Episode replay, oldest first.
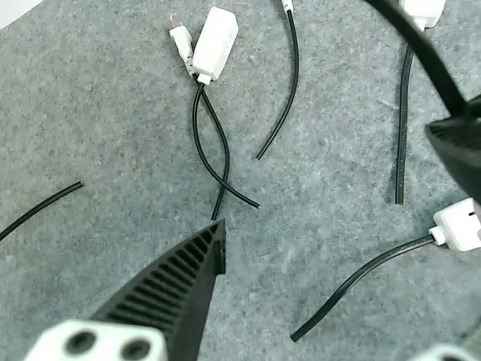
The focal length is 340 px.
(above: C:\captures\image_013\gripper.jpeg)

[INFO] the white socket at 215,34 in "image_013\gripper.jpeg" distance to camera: 259 mm
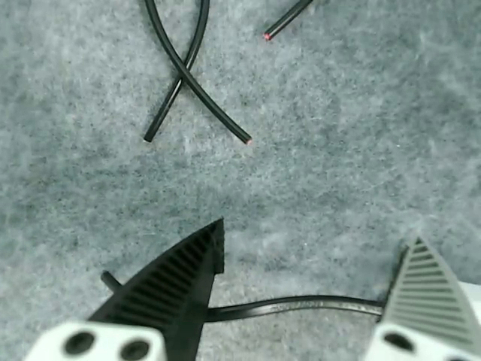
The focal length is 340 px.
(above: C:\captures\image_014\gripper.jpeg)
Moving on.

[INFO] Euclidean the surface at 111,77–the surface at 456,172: 135 mm
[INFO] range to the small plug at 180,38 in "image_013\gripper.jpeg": 275 mm
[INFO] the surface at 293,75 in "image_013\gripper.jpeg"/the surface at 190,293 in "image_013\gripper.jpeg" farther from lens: the surface at 293,75 in "image_013\gripper.jpeg"
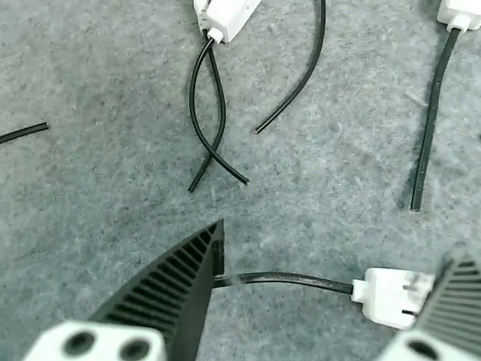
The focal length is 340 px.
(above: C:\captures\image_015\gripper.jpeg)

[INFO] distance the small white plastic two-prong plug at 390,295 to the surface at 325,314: 38 mm
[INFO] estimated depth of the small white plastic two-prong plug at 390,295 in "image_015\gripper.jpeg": 171 mm
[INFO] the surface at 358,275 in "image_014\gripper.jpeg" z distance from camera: 135 mm
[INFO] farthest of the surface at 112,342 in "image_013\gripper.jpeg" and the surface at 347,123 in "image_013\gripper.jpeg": the surface at 347,123 in "image_013\gripper.jpeg"
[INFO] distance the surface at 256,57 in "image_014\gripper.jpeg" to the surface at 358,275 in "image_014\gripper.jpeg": 93 mm
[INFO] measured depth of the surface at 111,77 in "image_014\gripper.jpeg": 131 mm
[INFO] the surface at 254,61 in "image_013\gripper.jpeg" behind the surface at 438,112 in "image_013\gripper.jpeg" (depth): 38 mm
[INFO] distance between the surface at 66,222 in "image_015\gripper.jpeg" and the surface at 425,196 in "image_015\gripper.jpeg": 229 mm
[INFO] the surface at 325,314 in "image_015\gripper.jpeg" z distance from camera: 191 mm
